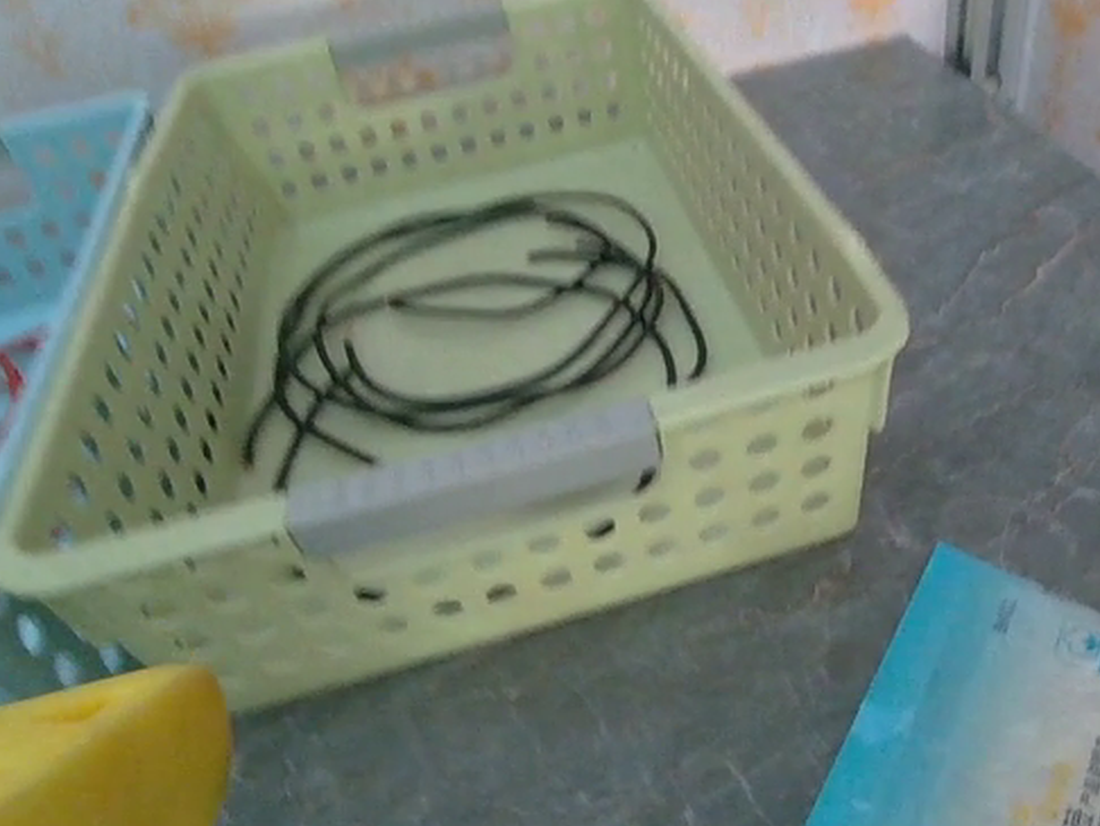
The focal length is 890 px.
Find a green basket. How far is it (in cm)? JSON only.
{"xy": [616, 544], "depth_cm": 22.9}
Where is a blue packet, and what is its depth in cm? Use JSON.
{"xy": [1001, 747], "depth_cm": 20.3}
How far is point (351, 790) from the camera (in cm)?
22.3
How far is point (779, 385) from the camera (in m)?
0.194
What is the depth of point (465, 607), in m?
0.232
